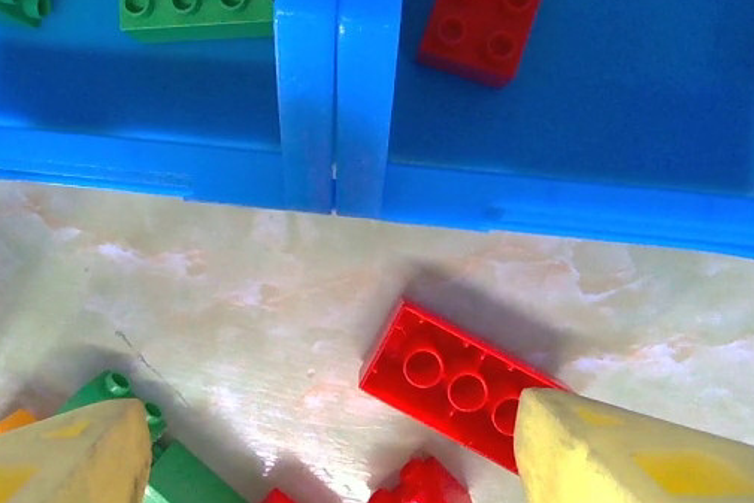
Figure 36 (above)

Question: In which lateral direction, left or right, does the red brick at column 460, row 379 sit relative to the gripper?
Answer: For alignment with the red brick at column 460, row 379, the direction of travel is right.

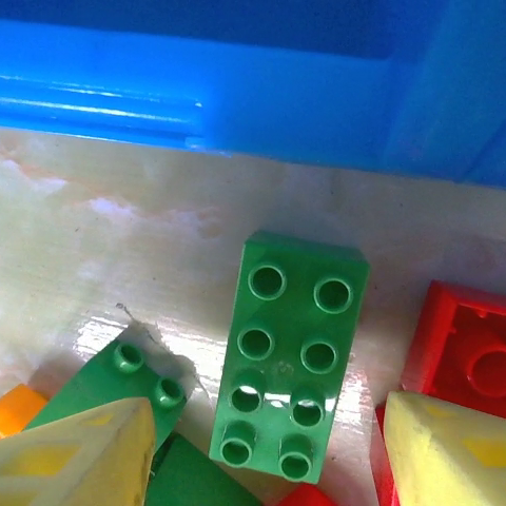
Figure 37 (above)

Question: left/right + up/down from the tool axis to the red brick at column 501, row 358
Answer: The gripper is lined up with the red brick at column 501, row 358 once it moves 5.7 centimetres right and 0.7 centimetres up.

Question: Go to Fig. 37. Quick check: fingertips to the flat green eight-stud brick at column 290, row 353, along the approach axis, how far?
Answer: The approach depth from the fingertips to the flat green eight-stud brick at column 290, row 353 is about 1.6 centimetres.

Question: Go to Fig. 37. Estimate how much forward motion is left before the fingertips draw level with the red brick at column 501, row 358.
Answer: For the fingertips to be even with the red brick at column 501, row 358, the arm must advance 1.1 centimetres.

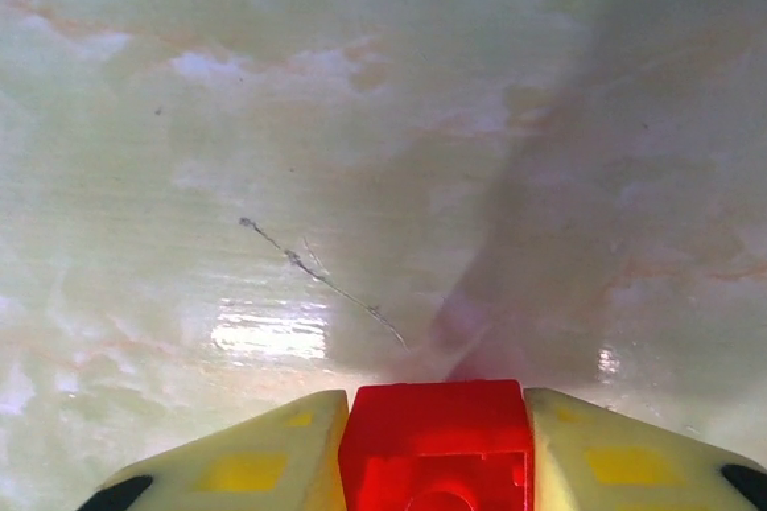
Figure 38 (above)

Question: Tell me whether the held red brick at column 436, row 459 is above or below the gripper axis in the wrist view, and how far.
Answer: Relative to where the jaws point in the wrist view, the held red brick at column 436, row 459 is 0.2 centimetres down.

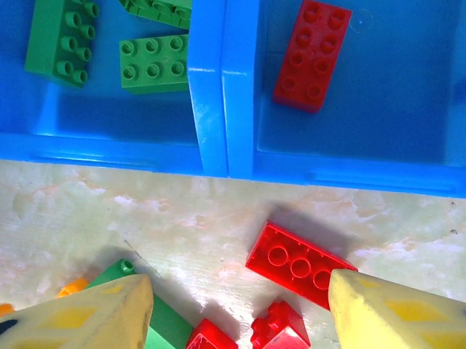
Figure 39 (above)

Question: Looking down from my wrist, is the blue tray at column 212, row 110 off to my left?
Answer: yes

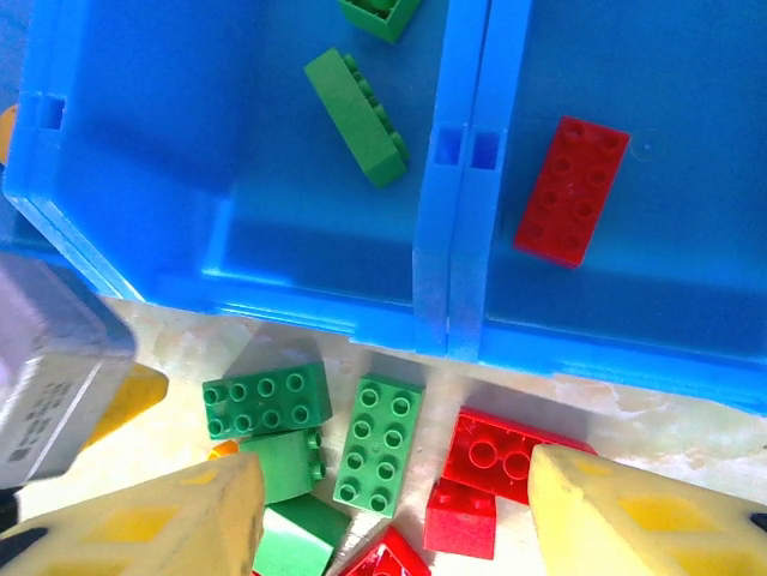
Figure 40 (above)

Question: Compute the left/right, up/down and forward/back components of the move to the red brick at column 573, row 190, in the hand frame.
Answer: For the jaws to reach the red brick at column 573, row 190, they need to travel 8.4 centimetres right, 2.4 centimetres up and 14.3 centimetres forward.

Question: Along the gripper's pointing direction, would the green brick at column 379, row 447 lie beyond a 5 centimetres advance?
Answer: yes

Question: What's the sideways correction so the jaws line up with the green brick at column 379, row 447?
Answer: The left/right displacement of the green brick at column 379, row 447 relative to the tool tip is 0.6 centimetres left.

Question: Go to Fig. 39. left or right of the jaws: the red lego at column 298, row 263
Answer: Relative to my fingers, the red lego at column 298, row 263 is on my right.

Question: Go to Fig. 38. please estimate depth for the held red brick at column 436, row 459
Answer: The distance from the camera to the held red brick at column 436, row 459 is 8.7 centimetres.

